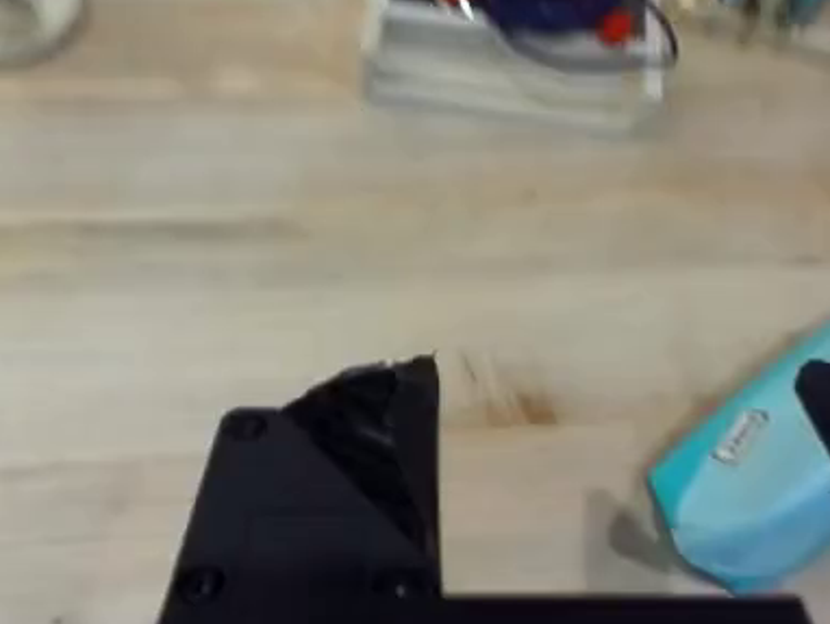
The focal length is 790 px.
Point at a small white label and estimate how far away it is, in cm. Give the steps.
Position in the image: (755, 418)
Edge pixels: (723, 461), (759, 410)
Span in the image = √((759 − 723)² + (461 − 410)²) = 62 px
True span ≈ 3.2 cm
Distance from the camera = focal length × true span ÷ span in the image = 790 × 3.2 ÷ 62 = 40.8 cm
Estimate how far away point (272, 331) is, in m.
0.43
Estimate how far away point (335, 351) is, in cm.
43.0
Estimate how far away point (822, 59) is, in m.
0.56
